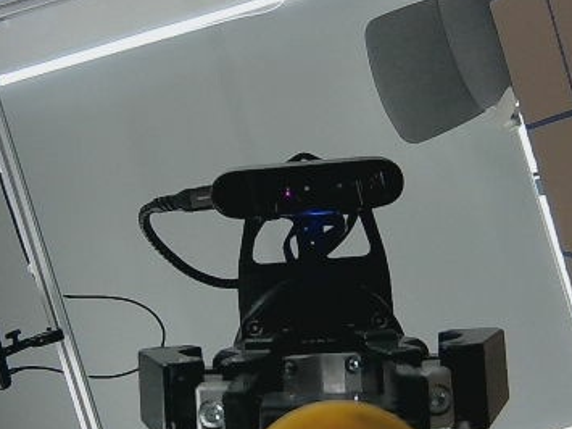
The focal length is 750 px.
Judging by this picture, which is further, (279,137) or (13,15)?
(279,137)

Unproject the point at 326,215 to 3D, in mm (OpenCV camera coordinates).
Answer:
(18, 0, 337)

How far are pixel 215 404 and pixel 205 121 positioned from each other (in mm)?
2115

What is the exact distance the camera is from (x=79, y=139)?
2.325 metres

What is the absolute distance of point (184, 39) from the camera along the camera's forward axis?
7.567ft

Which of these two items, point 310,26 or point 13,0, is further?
point 310,26

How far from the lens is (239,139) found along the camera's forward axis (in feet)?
7.645

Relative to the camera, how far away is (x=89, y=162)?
2330 mm

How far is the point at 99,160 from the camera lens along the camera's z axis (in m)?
2.329

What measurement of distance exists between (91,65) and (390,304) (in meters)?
2.148

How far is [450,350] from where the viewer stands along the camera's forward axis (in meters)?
0.253

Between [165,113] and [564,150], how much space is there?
138.2cm

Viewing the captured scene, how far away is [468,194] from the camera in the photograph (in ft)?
7.750

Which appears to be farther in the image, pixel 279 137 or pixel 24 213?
pixel 279 137

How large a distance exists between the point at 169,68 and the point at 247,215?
206.5 cm

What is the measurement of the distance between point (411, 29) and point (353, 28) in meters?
0.233

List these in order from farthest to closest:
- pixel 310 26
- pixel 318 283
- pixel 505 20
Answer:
pixel 310 26, pixel 505 20, pixel 318 283

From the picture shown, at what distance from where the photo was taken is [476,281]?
2381 mm

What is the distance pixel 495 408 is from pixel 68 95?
7.313 ft

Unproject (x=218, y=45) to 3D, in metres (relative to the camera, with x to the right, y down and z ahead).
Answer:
(-0.208, -0.517, 2.309)

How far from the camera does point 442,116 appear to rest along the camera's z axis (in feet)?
7.008

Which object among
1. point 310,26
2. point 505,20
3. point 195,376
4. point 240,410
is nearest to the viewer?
point 240,410

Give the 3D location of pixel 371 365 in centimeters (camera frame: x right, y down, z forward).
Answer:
(2.9, 5.0, 25.0)
